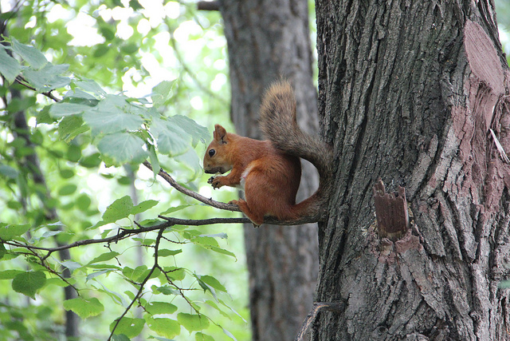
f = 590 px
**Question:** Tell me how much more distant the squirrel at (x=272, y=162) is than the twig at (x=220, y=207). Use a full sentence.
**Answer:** The squirrel at (x=272, y=162) sits deeper in the scene than the twig at (x=220, y=207), by 16 centimetres.

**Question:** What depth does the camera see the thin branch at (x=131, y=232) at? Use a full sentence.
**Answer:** The distance from the camera to the thin branch at (x=131, y=232) is 82 centimetres.

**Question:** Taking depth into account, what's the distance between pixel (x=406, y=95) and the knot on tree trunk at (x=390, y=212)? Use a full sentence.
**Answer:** The vector from pixel (x=406, y=95) to the knot on tree trunk at (x=390, y=212) has a length of 16 centimetres.

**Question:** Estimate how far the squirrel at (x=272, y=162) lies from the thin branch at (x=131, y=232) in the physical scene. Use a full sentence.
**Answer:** distance from the thin branch at (x=131, y=232) to the squirrel at (x=272, y=162) is roughly 31 centimetres

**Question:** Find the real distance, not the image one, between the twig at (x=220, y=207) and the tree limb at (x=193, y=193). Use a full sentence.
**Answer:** Between the twig at (x=220, y=207) and the tree limb at (x=193, y=193), the distance is 6 centimetres.

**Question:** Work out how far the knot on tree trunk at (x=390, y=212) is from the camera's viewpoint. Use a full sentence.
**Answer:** Looking through the camera, the knot on tree trunk at (x=390, y=212) is about 74 centimetres away.

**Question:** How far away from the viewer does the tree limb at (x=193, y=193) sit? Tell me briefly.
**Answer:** The tree limb at (x=193, y=193) sits 83 centimetres from the camera.

